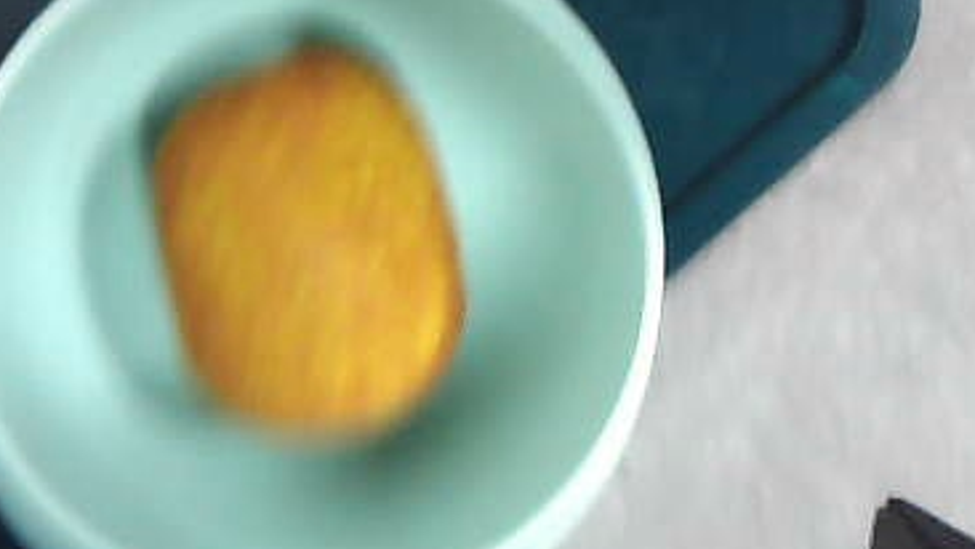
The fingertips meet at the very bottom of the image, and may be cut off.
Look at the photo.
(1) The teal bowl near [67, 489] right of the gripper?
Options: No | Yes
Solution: No
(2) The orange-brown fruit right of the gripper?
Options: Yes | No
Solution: No
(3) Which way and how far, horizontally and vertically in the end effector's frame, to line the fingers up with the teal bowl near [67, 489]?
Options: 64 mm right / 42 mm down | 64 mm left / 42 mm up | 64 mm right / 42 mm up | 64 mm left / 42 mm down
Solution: 64 mm left / 42 mm down
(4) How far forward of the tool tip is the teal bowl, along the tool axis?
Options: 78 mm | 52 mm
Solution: 78 mm
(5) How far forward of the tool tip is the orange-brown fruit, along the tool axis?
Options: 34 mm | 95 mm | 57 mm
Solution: 95 mm
